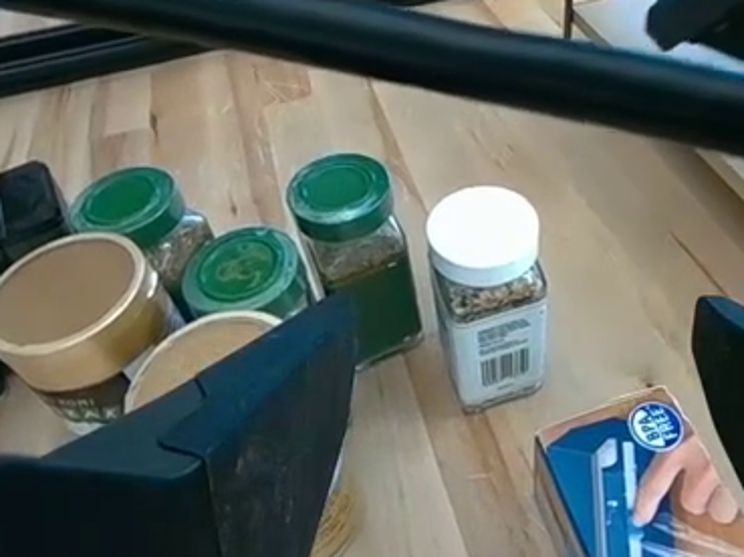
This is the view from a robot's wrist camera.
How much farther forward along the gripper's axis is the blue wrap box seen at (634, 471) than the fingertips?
8.7 cm
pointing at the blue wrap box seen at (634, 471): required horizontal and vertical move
4.8 cm to the right and 11.0 cm down
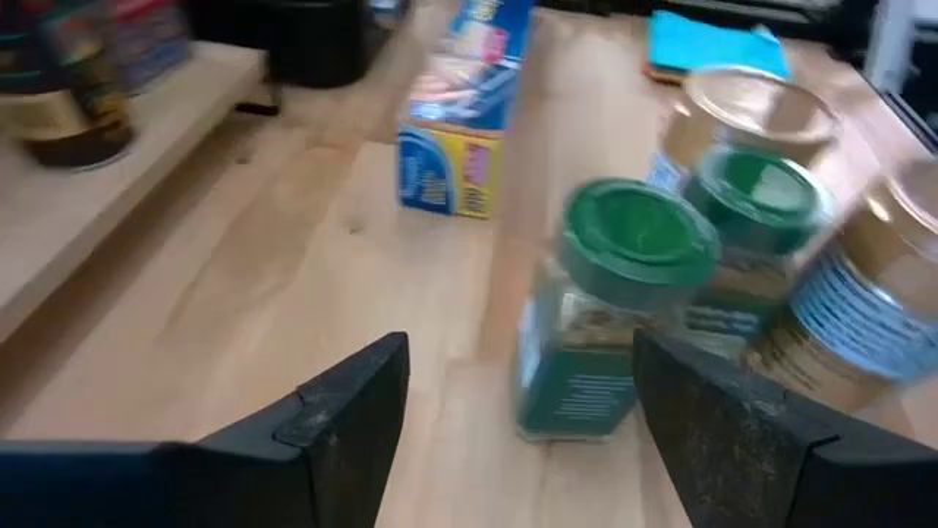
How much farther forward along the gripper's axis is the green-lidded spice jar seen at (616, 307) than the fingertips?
2.6 cm
